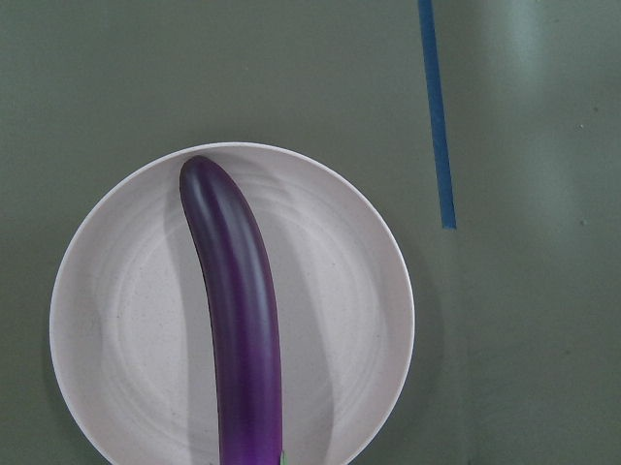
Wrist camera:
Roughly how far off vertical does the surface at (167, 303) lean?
86°
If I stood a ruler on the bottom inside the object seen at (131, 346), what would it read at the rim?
0.03 m
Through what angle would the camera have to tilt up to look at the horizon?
85°
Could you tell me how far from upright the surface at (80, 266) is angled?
41°
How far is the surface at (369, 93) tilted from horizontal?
0°
